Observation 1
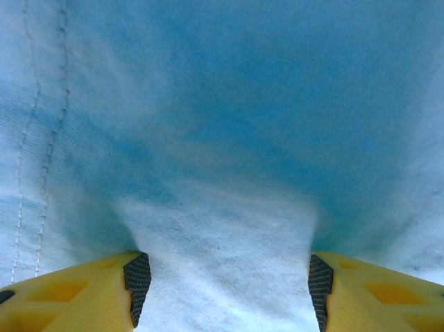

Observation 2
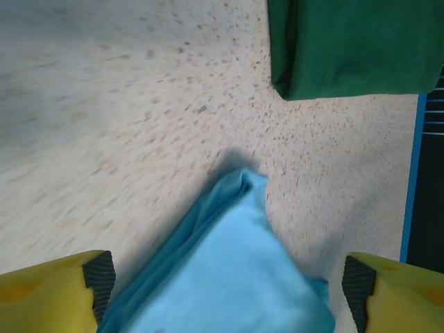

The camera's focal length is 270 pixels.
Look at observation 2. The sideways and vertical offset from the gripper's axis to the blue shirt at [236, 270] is 0.008 metres to the right and 0.088 metres down.
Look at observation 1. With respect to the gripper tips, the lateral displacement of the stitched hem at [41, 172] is 0.054 metres to the left.
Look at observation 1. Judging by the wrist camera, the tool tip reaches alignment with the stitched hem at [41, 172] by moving up.
